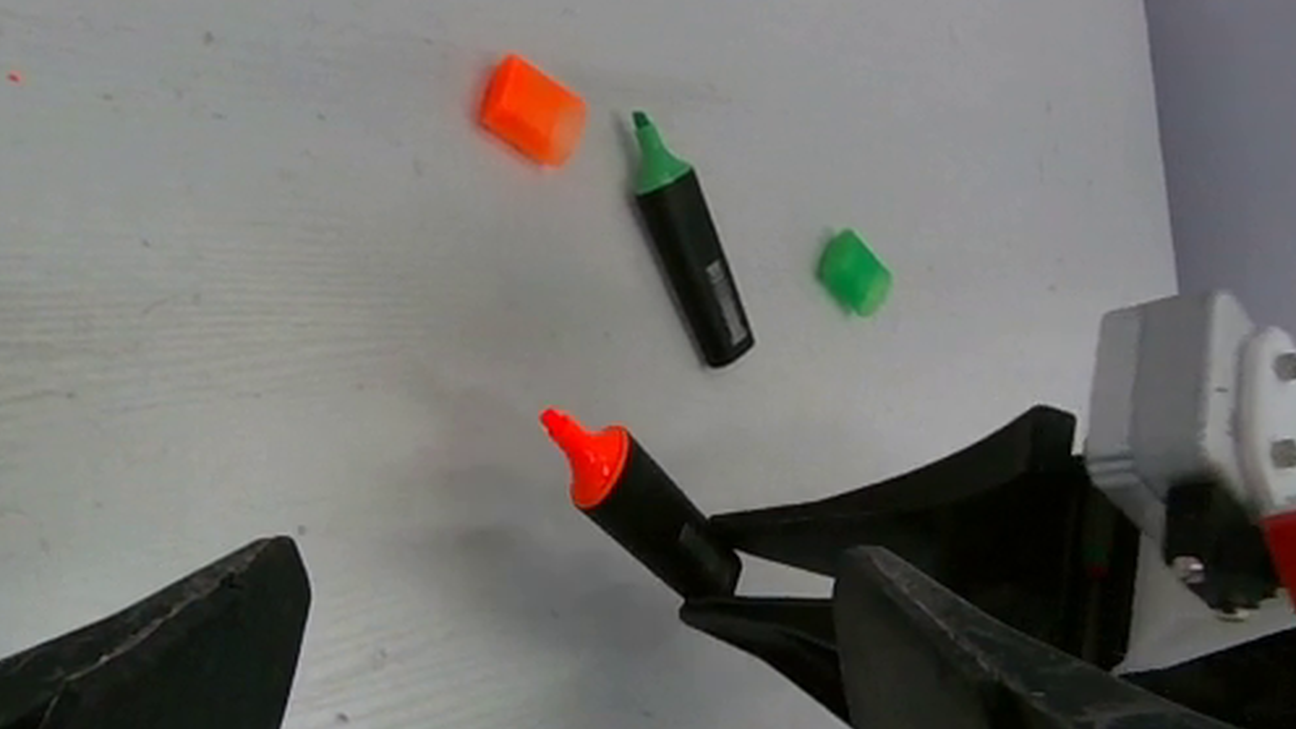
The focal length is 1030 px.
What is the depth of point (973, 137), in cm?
54.3
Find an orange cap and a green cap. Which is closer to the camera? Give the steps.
Orange cap: at (531, 108), depth ≈ 33.7 cm
Green cap: at (853, 273), depth ≈ 44.7 cm
Depths: 33.7 < 44.7
Answer: orange cap
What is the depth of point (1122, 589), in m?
0.240
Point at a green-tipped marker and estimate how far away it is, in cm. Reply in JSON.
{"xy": [693, 265], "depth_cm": 38.1}
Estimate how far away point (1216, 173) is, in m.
0.740
